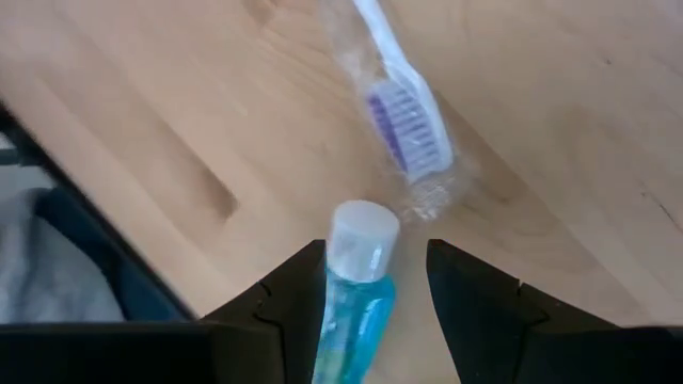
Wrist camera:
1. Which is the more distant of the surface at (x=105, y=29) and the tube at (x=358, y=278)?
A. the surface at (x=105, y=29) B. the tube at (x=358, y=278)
A. the surface at (x=105, y=29)
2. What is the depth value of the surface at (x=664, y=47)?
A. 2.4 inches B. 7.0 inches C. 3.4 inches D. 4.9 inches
C. 3.4 inches
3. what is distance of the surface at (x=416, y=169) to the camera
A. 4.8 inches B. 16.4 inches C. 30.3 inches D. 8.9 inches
A. 4.8 inches
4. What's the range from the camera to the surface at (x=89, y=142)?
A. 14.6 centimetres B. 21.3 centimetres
B. 21.3 centimetres
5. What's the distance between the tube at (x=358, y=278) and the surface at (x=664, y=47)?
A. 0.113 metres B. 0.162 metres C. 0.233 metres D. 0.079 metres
A. 0.113 metres
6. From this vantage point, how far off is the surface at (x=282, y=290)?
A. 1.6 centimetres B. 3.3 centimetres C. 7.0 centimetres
C. 7.0 centimetres
